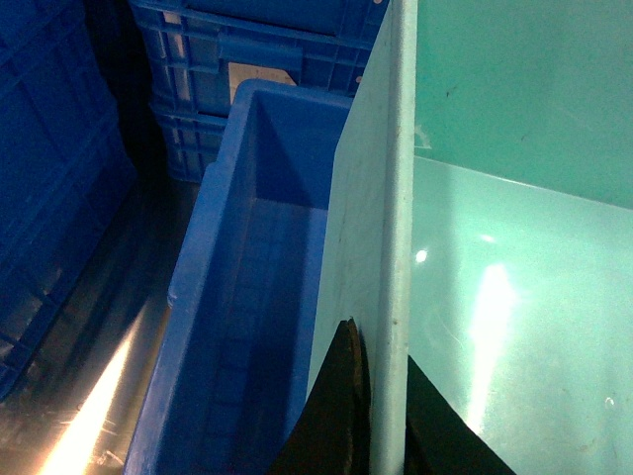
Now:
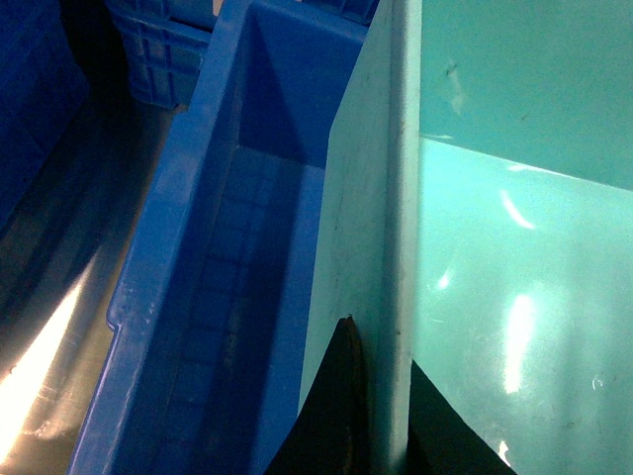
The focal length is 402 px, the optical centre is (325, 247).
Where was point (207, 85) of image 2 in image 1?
[229, 145]
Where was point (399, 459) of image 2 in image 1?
on the gripper
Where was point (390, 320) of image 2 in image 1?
on the gripper
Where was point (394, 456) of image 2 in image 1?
on the gripper
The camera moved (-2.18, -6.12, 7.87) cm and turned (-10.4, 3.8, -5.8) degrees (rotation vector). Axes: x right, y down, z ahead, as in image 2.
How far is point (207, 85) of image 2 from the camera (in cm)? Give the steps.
In image 1: (229, 145)
Lens distortion: small
With the camera's turn undone = (229, 145) rotated by (10.4, -3.8, 5.8) degrees = (208, 48)
Shift in y = 48 − 85 = -37 px
Pixels from centre = 48 − 247 = -199 px
Depth = (focal length × move down − pixels from centre × move ahead) ÷ shift = (402 × (-6.12) − (-199) × 7.87) ÷ (-37) = (-2460.24 − (-1566.13)) ÷ (-37) = -894.11 ÷ (-37) = 24.2 cm
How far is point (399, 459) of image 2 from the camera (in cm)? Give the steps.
In image 1: it moves with the camera, so can't triangulate
Depth ≈ 6.5 cm
